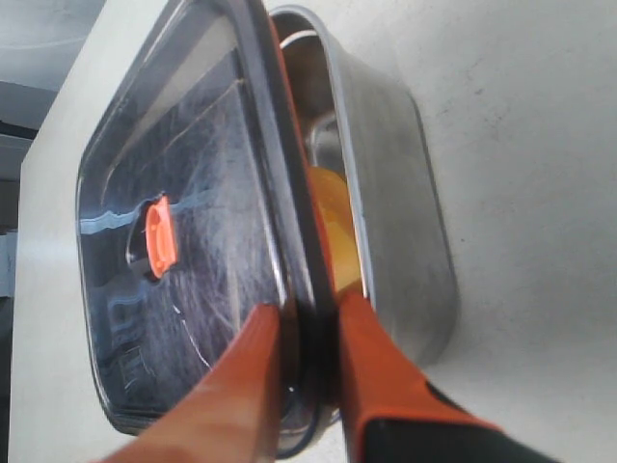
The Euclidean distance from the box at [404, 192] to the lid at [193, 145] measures 3.1 inches.
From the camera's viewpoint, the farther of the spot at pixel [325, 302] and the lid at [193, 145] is the lid at [193, 145].
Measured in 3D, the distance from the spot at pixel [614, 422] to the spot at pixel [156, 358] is 6.4 inches.
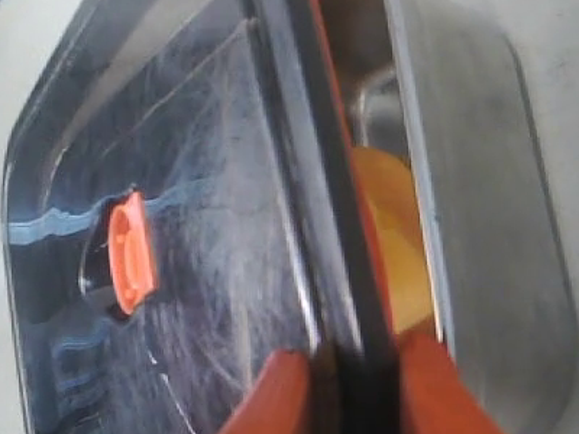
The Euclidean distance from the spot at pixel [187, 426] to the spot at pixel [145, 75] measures 3.6 inches.
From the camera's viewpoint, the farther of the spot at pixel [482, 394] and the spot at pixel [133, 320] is the spot at pixel [133, 320].
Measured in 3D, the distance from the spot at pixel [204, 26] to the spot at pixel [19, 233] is 6.4 inches.
